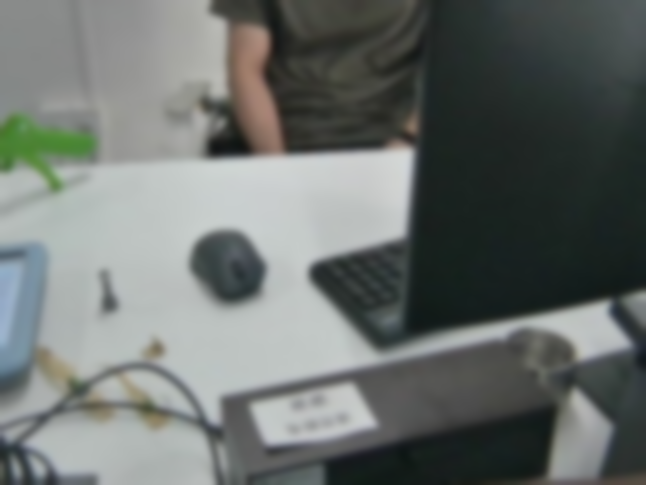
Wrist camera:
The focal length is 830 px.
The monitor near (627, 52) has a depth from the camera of 0.49 m.
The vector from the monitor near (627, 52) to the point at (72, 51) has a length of 2.00 m.
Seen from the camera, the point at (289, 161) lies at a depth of 1.11 m.
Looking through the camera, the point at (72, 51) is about 2.24 m away.
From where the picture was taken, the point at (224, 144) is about 1.58 m away.
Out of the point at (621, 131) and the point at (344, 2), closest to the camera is the point at (621, 131).
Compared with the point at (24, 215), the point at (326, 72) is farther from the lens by 0.57 m.
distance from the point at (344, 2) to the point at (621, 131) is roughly 1.10 m
